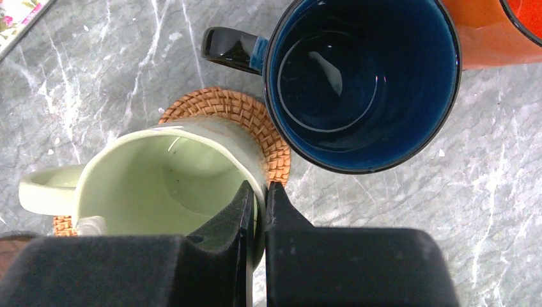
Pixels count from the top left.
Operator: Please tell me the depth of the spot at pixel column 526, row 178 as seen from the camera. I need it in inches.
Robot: About 9 inches.
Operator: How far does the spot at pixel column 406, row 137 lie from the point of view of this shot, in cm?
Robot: About 14 centimeters.
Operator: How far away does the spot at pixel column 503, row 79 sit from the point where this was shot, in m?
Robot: About 0.21 meters.
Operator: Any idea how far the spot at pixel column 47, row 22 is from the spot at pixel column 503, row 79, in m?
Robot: About 0.34 meters.
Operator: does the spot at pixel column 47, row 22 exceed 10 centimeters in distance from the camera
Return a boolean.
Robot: True
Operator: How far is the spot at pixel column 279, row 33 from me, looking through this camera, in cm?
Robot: About 12 centimeters.
